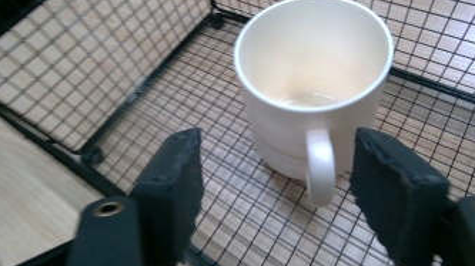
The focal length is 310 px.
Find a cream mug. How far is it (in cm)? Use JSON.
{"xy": [314, 83], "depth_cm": 23.0}
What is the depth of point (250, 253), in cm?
20.7
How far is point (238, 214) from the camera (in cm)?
22.2
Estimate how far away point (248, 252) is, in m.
0.208
